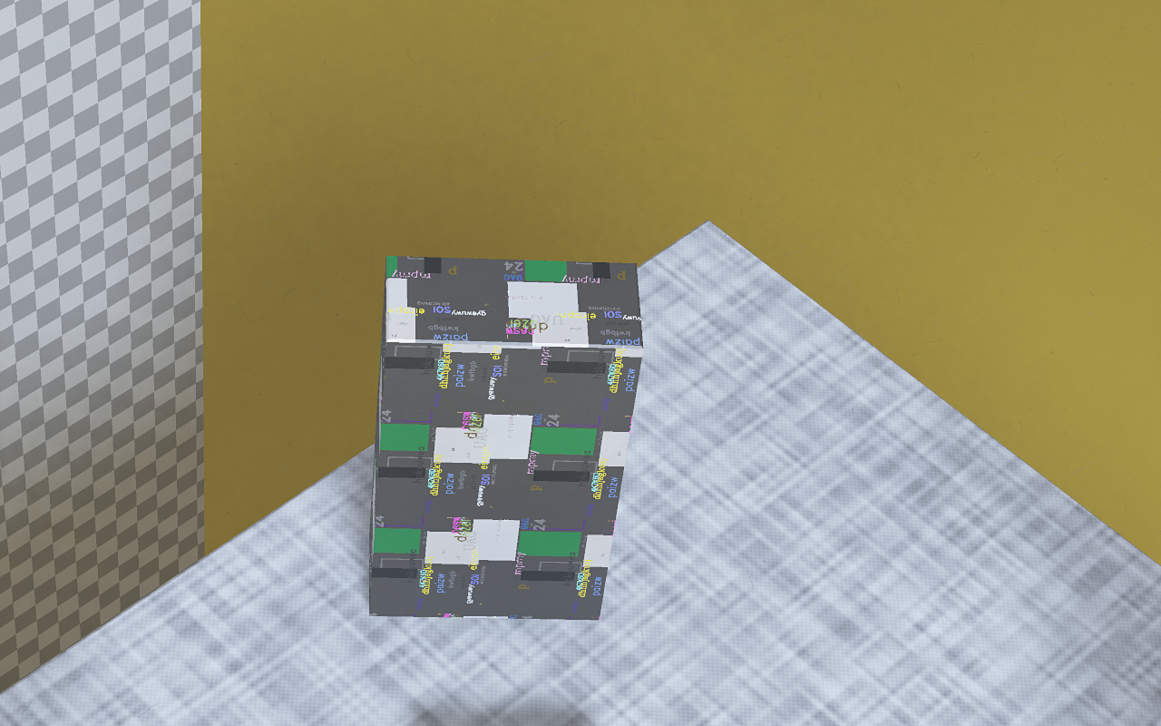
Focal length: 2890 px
Between the spot at [87, 96] and the spot at [550, 576], what's closest to the camera? -> the spot at [550, 576]
How far does the box at [501, 436] lie from the point of view of this shot? Give it in centimeters. Roughly is fine. -> 103 cm
I'd like the distance from the camera to the spot at [369, 573]. Give it in centimeters. Roughly is fine. -> 111 cm
The spot at [393, 584] further away than the spot at [647, 233]? (yes/no) -> no
If I'm looking through this camera, how far away is the spot at [482, 612]? Give it in centimeters. Roughly is fine. -> 111 cm
Check: the spot at [356, 445] nearer than 100 cm to camera? (yes/no) -> no
